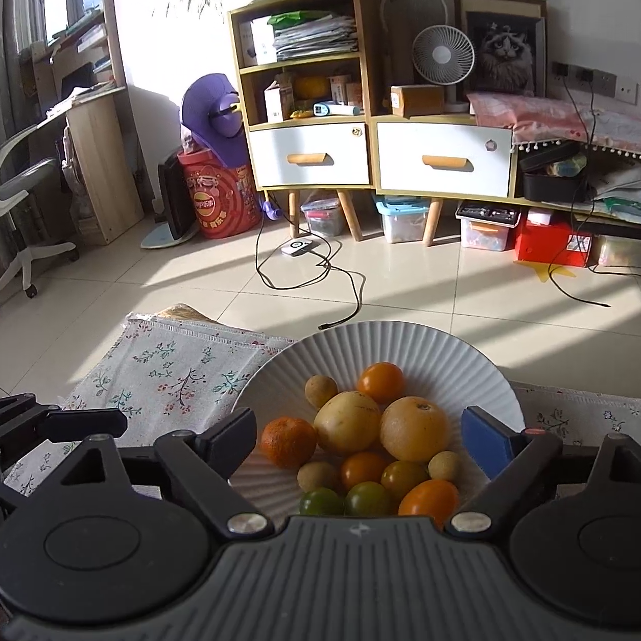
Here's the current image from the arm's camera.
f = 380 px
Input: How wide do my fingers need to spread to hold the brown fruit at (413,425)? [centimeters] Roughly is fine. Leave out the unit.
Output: 5
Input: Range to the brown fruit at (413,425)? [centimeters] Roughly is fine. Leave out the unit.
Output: 24
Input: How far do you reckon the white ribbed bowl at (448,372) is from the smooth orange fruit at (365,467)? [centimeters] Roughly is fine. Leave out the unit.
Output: 10
